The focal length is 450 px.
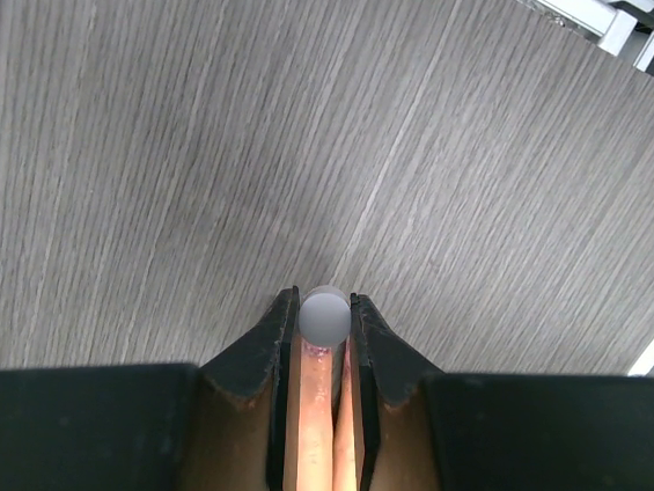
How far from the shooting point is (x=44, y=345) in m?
0.19

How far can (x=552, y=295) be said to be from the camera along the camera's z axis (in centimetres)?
19.4

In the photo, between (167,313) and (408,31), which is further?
(167,313)

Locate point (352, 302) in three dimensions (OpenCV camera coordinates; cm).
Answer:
(0.8, 1.7, 13.5)

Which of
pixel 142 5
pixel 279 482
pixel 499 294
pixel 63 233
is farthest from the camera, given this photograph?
pixel 499 294

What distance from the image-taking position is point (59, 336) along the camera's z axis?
7.30 inches

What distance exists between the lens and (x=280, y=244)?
7.00 inches

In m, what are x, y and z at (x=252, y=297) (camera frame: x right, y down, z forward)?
(-0.030, 0.021, 0.185)

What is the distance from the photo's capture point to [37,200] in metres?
0.17

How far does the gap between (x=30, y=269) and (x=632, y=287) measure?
0.820 ft

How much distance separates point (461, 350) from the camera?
201 millimetres

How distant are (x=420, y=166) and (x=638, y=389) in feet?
0.47

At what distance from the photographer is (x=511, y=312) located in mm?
196

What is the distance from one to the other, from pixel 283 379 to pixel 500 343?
0.15 m

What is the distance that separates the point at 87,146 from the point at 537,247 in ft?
0.58

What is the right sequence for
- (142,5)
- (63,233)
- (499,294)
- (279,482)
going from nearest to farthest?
(279,482) < (142,5) < (63,233) < (499,294)

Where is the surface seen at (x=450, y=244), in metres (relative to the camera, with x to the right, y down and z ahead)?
(0.050, 0.000, 0.182)

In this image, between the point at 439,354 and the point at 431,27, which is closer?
the point at 431,27

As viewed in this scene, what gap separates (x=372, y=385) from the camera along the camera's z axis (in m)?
0.08

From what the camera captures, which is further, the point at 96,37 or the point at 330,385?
the point at 330,385

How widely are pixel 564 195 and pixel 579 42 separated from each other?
0.183 feet

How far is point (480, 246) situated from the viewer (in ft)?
0.60

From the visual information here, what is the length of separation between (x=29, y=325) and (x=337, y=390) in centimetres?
12.7
